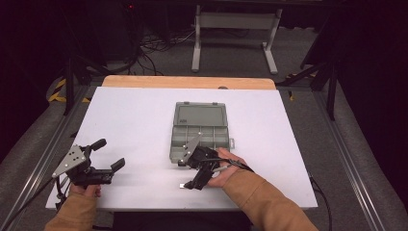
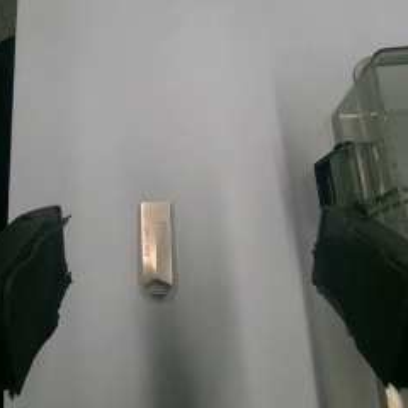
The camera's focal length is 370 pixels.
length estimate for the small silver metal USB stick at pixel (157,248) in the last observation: 3.7cm.
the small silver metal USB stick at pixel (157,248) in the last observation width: 1.2cm.
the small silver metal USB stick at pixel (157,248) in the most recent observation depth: 15.0cm.
